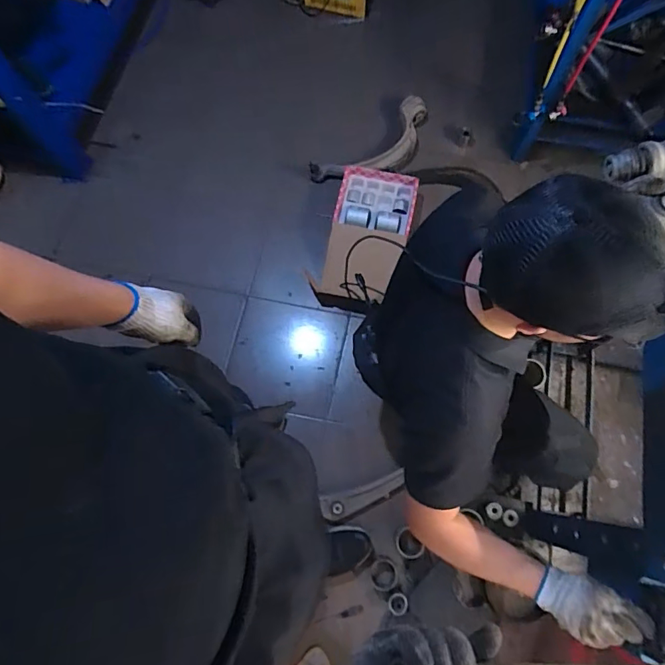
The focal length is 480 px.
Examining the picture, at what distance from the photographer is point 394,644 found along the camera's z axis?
0.39m

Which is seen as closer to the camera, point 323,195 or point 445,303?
point 445,303

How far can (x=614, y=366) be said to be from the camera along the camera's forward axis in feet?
4.13

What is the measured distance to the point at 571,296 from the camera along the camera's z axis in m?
0.48

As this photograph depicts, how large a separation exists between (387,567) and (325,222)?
95.3 cm

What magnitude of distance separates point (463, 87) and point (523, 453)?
1.18 m

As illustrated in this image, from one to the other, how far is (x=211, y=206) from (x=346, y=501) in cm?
101.5

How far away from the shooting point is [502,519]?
3.806ft

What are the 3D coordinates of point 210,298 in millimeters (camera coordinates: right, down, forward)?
(-363, -109, 1474)

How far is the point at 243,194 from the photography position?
158.7 centimetres

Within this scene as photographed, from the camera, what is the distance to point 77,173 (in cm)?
161.3

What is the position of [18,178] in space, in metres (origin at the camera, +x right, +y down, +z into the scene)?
(-1.024, -0.510, 1.615)

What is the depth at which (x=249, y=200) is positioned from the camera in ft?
5.11

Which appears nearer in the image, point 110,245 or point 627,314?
point 627,314

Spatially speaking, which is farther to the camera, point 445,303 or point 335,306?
point 335,306

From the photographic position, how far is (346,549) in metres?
1.21

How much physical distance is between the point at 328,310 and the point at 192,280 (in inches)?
17.73

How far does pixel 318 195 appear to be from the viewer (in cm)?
148.3

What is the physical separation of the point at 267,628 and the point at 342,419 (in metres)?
0.93

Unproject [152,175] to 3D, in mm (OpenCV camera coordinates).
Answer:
(-605, -540, 1646)

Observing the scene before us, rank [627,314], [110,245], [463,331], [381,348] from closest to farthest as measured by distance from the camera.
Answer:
[627,314], [463,331], [381,348], [110,245]

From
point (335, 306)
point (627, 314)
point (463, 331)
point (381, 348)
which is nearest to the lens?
point (627, 314)

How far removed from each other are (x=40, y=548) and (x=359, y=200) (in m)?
1.35
